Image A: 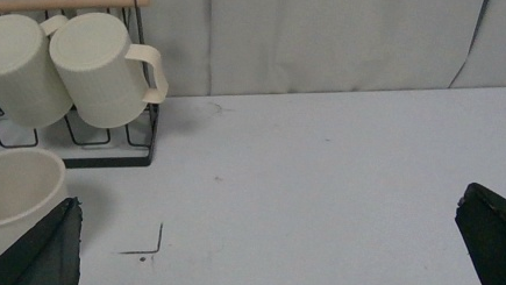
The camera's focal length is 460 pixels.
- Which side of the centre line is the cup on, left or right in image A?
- left
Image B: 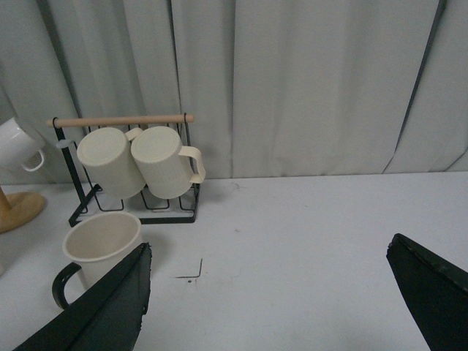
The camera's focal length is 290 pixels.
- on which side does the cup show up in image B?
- left
